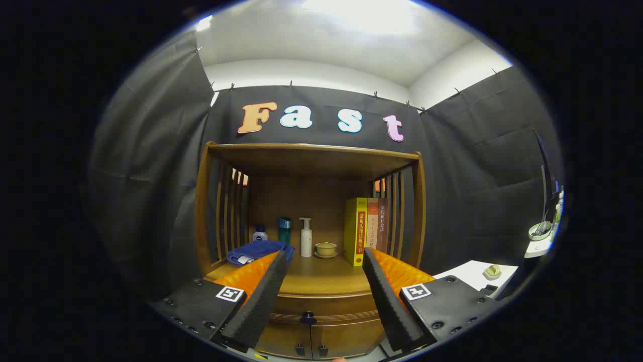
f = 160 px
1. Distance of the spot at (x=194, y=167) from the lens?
Depth: 85.7 cm.
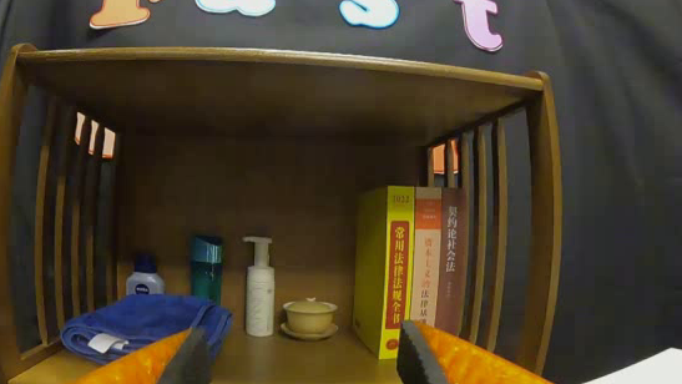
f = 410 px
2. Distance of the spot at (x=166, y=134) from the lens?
Depth: 66.1 cm.
